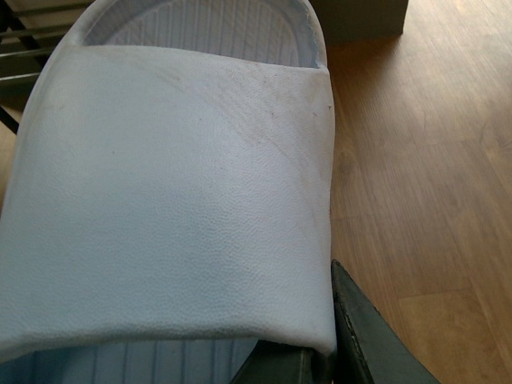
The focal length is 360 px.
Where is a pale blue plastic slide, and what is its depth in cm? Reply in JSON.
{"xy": [172, 206], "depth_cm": 6.9}
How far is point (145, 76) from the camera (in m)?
0.085
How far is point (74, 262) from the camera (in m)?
0.066
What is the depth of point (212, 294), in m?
0.063
